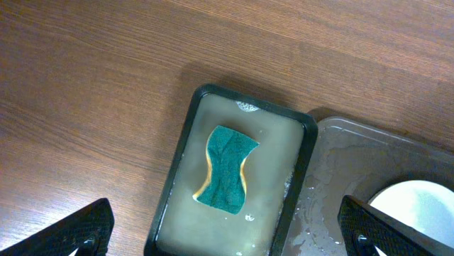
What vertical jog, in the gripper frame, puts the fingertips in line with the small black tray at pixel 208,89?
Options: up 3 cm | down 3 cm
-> down 3 cm
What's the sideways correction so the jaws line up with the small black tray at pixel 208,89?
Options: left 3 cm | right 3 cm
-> left 3 cm
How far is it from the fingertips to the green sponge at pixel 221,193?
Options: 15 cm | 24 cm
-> 24 cm
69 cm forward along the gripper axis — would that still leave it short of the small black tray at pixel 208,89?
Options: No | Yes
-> No
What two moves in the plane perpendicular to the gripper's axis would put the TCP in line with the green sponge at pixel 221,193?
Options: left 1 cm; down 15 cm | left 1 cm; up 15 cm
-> left 1 cm; down 15 cm
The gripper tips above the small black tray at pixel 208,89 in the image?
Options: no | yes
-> no
